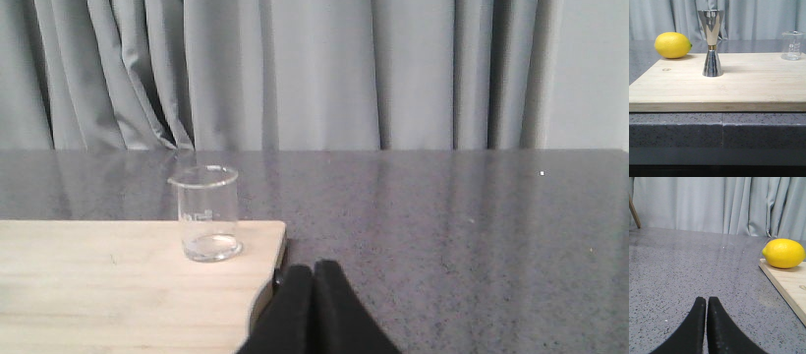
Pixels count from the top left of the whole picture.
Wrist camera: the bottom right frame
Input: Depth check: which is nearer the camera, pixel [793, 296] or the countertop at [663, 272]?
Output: pixel [793, 296]
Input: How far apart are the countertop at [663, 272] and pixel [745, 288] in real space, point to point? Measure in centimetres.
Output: 17cm
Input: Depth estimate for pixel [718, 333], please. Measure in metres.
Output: 0.08m
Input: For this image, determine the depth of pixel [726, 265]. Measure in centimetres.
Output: 44cm
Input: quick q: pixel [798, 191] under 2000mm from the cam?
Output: yes
